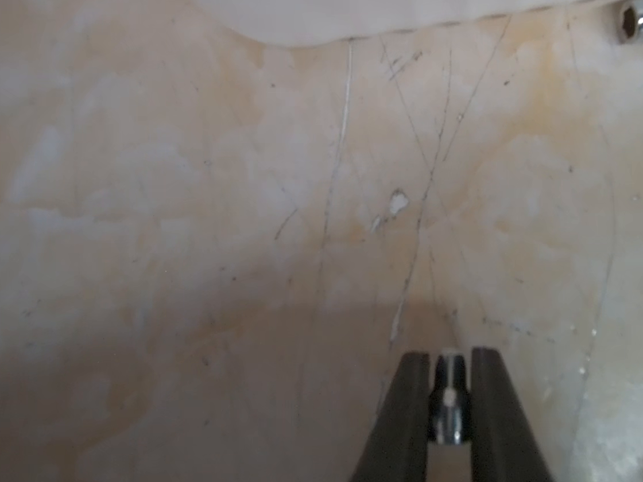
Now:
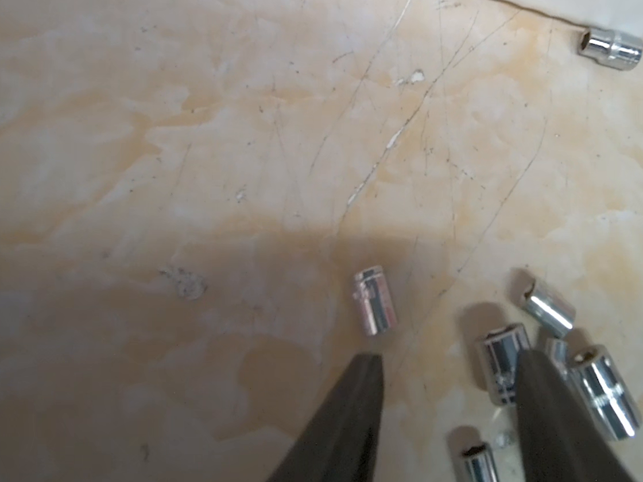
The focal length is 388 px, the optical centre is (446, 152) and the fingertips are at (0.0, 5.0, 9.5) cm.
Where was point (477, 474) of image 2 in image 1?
out of view
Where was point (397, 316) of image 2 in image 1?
out of view
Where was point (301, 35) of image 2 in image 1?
[221, 219]
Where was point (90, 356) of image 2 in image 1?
out of view
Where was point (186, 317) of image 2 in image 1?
out of view
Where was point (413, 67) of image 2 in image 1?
[387, 192]
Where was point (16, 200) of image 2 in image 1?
out of view
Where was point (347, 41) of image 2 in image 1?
[285, 196]
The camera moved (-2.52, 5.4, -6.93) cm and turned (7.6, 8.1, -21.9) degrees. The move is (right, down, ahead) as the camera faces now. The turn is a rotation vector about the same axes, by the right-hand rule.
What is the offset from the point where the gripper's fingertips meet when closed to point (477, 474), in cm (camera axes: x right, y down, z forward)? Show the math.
Match in image 1: out of view, so can't triangulate
Depth by eye ~ 12.8 cm
Right of the camera ~ 1.0 cm
Down from the camera ~ 10.0 cm
From the fingertips = (right, down, depth) - fingertips = (1.0, 10.0, 12.8) - (0.0, 5.0, 9.5) = (1.0, 5.0, 3.3) cm
Between the fingers? no
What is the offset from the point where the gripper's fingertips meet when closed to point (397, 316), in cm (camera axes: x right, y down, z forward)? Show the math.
Match in image 1: out of view, so can't triangulate
Depth by eye ~ 14.8 cm
Right of the camera ~ -1.9 cm
Down from the camera ~ 5.9 cm
From the fingertips = (right, down, depth) - fingertips = (-1.9, 5.9, 14.8) - (0.0, 5.0, 9.5) = (-1.9, 0.9, 5.3) cm
Between the fingers? no
